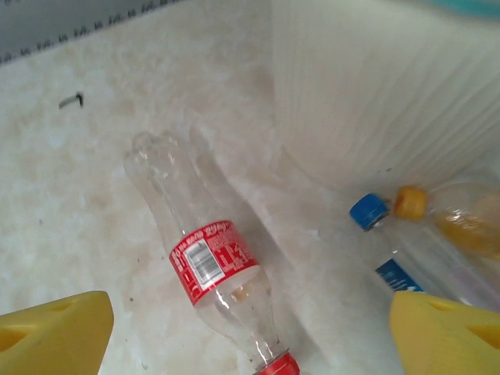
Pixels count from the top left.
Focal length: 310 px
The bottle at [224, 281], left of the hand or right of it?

left

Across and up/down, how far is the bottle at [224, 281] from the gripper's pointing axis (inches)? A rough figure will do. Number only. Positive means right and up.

(-1, -3)

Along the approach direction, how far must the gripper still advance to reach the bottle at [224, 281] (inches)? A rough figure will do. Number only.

4

